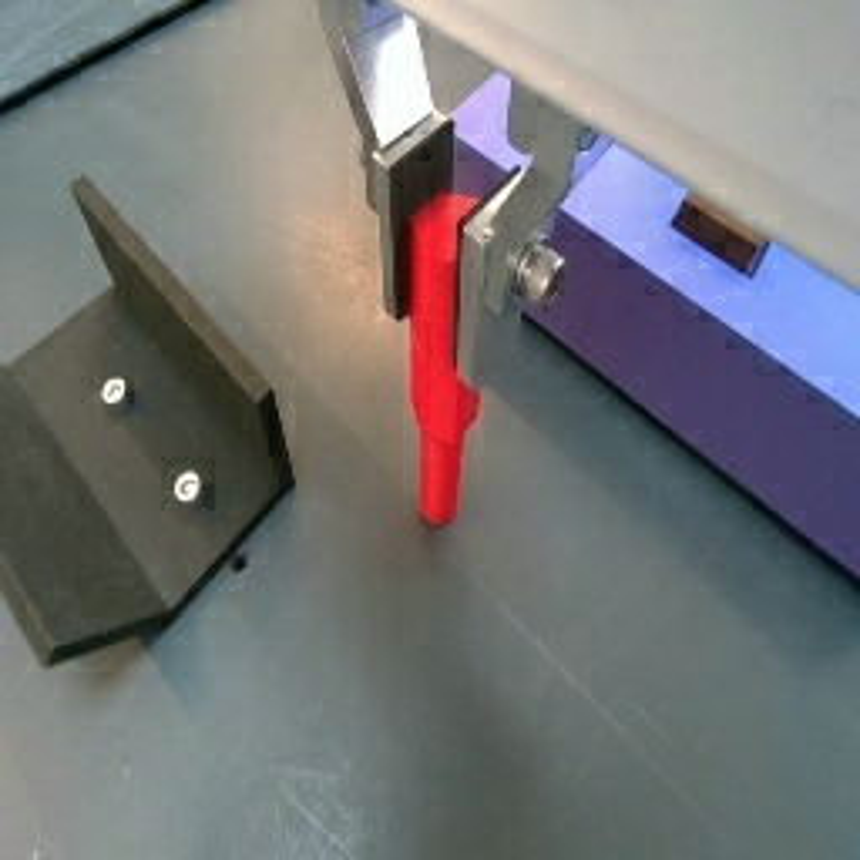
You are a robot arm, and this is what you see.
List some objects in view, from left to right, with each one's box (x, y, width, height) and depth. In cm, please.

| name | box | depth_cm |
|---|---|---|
| black angled bracket | [0, 178, 292, 487] | 20.7 |
| silver screw | [101, 376, 30, 34] | 21.1 |
| silver screw | [175, 470, 30, 37] | 19.4 |
| purple box | [457, 77, 403, 497] | 18.4 |
| silver screw | [514, 239, 50, 70] | 11.4 |
| brown rectangular block | [672, 191, 97, 88] | 19.0 |

